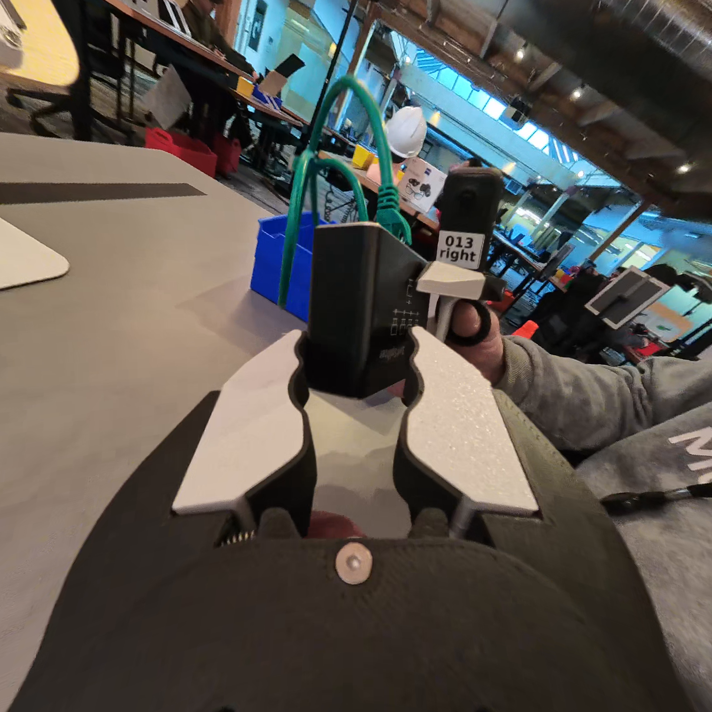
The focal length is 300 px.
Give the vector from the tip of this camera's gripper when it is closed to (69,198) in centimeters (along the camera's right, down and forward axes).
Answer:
(-39.0, -20.4, 26.4)

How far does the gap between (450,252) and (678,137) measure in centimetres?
495.9

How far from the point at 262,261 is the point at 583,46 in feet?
14.817

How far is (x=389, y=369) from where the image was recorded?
0.432ft

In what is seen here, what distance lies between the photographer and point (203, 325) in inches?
13.75

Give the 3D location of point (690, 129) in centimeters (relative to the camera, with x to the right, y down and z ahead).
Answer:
(346.0, -233.7, 308.8)

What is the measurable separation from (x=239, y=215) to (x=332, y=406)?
1.683ft

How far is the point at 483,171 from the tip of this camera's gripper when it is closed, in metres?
0.190

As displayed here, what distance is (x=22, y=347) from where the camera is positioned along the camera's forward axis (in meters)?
0.236

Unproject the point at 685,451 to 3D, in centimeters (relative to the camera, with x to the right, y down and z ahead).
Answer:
(27.8, 8.1, 25.2)

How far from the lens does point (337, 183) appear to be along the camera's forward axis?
1736 mm

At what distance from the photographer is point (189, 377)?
289mm

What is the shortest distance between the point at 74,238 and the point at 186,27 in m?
2.659

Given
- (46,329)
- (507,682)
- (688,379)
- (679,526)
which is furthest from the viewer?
(688,379)

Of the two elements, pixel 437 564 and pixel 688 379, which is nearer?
pixel 437 564

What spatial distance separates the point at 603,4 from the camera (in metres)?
2.782

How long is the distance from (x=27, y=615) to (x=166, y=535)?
0.180 m

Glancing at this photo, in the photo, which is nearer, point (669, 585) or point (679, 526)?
point (669, 585)

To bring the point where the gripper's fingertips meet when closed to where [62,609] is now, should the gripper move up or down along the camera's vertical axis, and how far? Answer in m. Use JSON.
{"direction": "down", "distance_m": 0.051}

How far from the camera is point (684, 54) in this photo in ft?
8.176

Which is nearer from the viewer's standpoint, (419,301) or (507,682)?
(507,682)

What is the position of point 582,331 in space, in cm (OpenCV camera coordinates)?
(154.1, -16.5, 203.4)

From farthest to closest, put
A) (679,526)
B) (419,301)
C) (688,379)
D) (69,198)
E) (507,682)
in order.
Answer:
1. (69,198)
2. (688,379)
3. (679,526)
4. (419,301)
5. (507,682)

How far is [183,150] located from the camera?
7.163 ft

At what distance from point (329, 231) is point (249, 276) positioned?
406 millimetres

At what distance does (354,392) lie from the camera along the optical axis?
4.58 inches

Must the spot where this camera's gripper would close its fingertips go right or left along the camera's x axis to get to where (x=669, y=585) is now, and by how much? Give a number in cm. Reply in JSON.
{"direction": "right", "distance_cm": 20.1}
